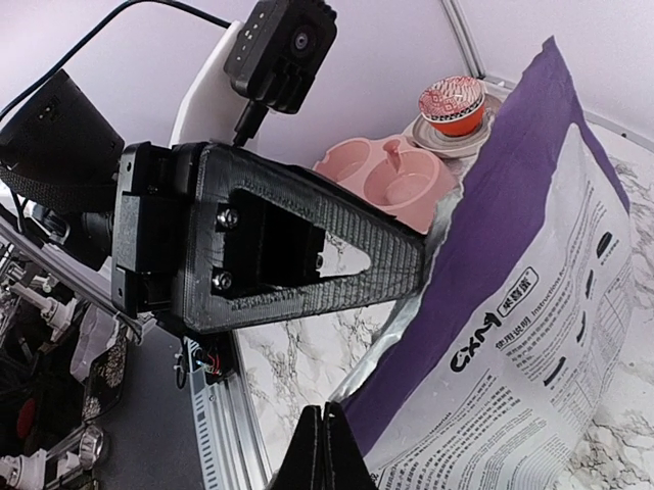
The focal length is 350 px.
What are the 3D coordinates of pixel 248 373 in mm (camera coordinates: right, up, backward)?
(-109, -205, -517)

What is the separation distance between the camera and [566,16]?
1.222 feet

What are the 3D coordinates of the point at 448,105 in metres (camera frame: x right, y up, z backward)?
(0.239, 0.251, -0.587)

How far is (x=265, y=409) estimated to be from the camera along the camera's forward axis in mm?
457

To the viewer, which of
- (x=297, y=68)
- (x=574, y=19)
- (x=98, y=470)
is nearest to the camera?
(x=297, y=68)

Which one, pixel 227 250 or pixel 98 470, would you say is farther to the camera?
pixel 98 470

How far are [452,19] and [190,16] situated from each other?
0.538 metres

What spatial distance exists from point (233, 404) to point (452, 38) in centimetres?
84.4

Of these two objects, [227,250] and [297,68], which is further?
[297,68]

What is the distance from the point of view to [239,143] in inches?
5.98

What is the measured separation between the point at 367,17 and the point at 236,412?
29.16 inches

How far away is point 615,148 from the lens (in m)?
0.384

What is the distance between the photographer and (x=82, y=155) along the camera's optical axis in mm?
142

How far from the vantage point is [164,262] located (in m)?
0.118

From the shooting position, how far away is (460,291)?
12.3 centimetres

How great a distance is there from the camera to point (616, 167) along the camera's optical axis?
36.8 cm

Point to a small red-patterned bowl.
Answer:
(453, 102)

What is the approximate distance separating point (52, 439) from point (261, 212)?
284.3 cm
